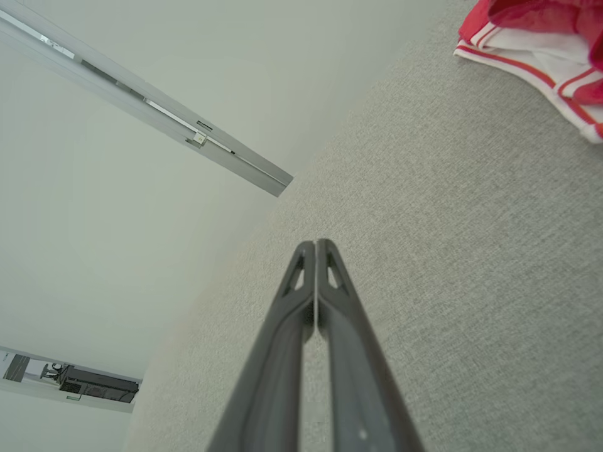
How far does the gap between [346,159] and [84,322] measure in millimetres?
1105

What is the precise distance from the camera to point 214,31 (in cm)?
59.5

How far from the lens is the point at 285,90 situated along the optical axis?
2.205 feet

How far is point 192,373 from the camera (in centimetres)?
38.7

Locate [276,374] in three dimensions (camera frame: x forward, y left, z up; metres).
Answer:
(0.060, 0.005, -0.029)

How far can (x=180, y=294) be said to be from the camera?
3.269 feet

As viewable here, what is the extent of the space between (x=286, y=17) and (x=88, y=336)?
1149 mm

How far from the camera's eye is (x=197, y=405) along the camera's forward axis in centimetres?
33.6

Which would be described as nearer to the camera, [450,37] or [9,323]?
[450,37]

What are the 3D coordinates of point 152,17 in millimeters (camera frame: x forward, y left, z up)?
(570, 279, 391)

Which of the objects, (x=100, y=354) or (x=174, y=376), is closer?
(x=174, y=376)

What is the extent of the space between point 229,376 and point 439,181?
0.861 feet

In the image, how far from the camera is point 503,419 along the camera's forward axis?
0.414 feet

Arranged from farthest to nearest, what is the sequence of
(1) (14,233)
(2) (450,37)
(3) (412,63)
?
(1) (14,233)
(3) (412,63)
(2) (450,37)

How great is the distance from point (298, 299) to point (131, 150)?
767 mm

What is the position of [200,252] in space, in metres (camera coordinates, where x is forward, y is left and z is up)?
(0.908, 0.294, -0.077)

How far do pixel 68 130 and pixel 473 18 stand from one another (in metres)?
0.777

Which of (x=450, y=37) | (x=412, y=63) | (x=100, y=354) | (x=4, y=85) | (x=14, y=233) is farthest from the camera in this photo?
(x=100, y=354)

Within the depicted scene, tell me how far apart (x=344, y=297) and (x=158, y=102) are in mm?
718

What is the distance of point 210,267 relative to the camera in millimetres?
945

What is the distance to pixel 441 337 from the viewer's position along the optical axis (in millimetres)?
160

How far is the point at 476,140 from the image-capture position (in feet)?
0.651

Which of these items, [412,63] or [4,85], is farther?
[4,85]
